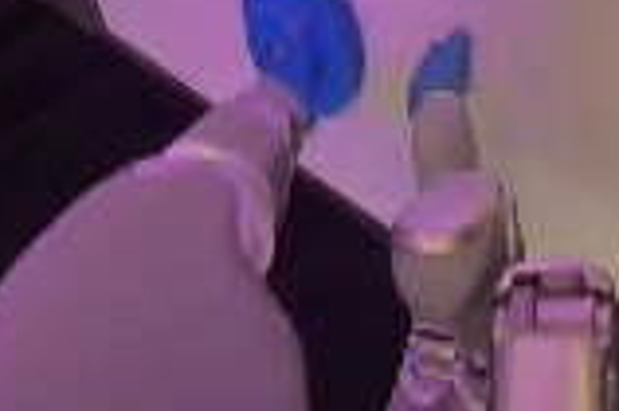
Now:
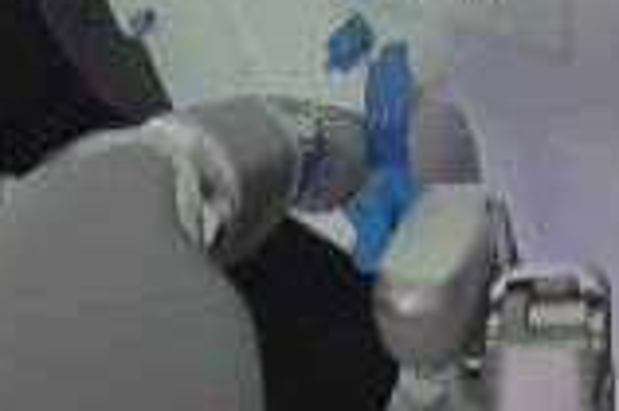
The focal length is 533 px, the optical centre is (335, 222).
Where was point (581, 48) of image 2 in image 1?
out of view
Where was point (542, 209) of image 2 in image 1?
[498, 45]
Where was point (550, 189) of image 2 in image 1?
[510, 16]
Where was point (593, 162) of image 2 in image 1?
out of view
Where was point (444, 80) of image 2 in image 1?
out of view
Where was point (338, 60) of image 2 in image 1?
out of view
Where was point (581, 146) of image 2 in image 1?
out of view
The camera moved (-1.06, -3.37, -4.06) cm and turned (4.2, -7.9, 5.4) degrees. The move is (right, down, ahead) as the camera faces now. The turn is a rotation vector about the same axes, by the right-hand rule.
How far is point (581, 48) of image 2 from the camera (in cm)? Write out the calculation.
Same point in image 1: out of view, so can't triangulate
Estimated depth ≈ 13.9 cm
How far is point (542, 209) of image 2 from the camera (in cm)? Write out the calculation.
Same point in image 1: (498, 45)
Lens distortion: too large to triangulate
Estimated depth ≈ 19.1 cm
